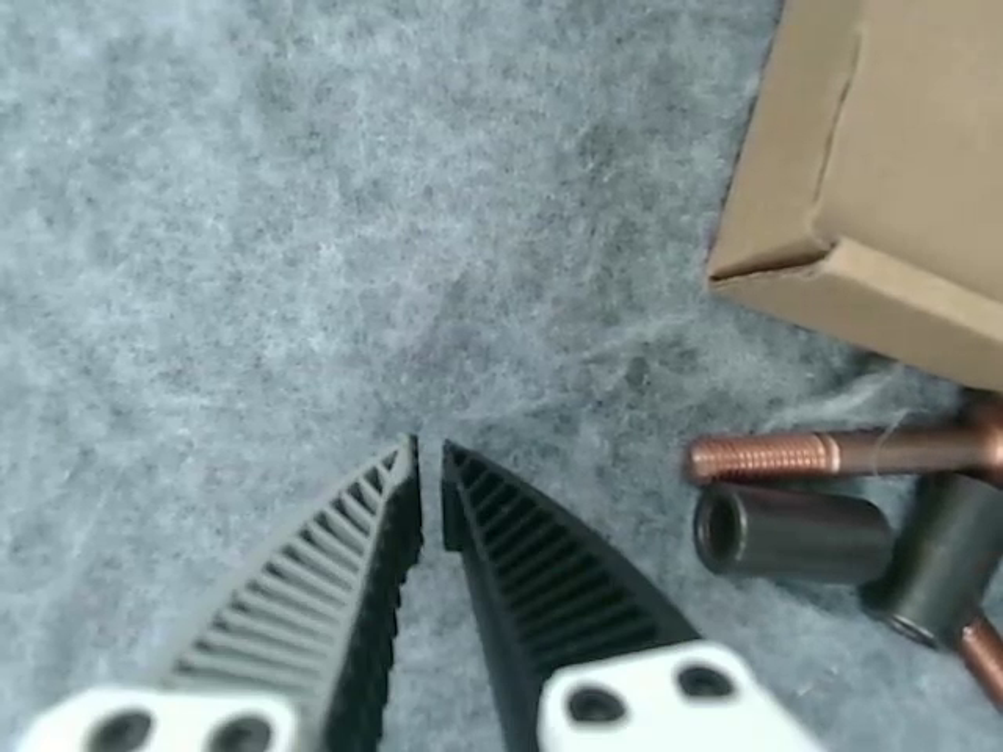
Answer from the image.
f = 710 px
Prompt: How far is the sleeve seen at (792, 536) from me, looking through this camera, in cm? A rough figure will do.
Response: Maybe 13 cm.

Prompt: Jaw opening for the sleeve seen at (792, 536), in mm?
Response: 17 mm wide.

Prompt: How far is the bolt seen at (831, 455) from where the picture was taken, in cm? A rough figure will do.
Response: Somewhere near 14 cm.

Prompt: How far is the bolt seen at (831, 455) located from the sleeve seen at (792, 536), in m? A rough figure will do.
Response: Somewhere around 0.02 m.

